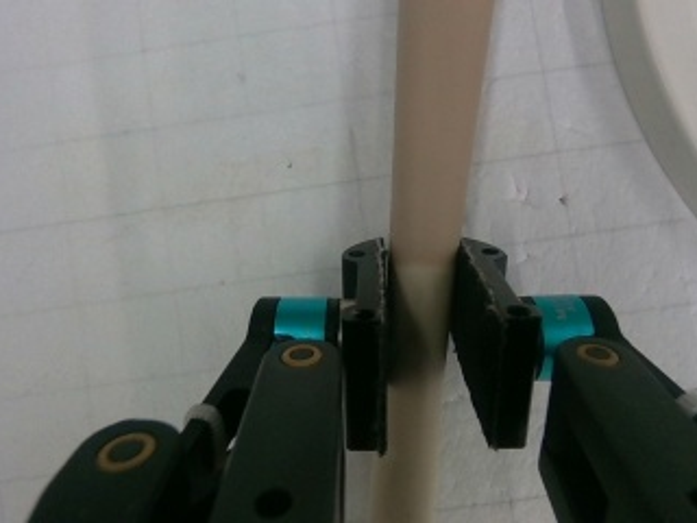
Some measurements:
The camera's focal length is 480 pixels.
- the handle at <436, 131>/pixel <112, 238> farther from lens: pixel <112, 238>
- distance from camera to pixel <634, 168> (millimeters): 106
- nearest pick (pixel <212, 134>, pixel <218, 456>): pixel <218, 456>
- estimated 3D distance, the handle at <436, 131> to pixel <212, 134> (millimeters): 58
